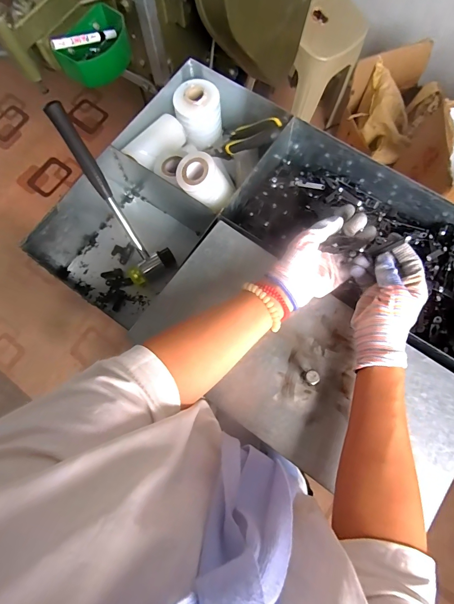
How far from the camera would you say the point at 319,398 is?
0.40m

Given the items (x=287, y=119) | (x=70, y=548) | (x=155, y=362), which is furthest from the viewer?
(x=287, y=119)

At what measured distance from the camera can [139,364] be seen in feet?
0.97

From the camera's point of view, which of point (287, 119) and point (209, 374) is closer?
point (209, 374)

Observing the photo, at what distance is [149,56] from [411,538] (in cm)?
91.5

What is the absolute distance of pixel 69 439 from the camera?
210 millimetres

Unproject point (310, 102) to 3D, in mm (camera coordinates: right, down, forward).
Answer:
(311, -744, 1230)

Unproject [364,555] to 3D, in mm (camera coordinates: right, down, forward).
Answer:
(114, 211, 273)

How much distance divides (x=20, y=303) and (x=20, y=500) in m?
1.47

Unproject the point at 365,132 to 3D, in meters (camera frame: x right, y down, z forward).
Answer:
(0.544, -0.666, 1.293)

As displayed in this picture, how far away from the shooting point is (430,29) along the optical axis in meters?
1.35

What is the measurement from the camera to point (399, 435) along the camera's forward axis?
32.0 centimetres

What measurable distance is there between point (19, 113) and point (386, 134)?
5.420ft

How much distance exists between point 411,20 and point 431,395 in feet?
5.57

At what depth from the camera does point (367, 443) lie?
32.2 cm

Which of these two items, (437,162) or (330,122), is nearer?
(437,162)

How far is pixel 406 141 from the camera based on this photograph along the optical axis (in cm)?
119.3

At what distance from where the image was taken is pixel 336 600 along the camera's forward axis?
0.21 meters

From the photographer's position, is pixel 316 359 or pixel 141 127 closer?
pixel 316 359

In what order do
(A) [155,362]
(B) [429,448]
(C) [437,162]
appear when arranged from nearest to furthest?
(A) [155,362]
(B) [429,448]
(C) [437,162]

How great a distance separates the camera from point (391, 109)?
1203 millimetres

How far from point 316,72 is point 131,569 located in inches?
55.04

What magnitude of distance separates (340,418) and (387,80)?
4.347 ft
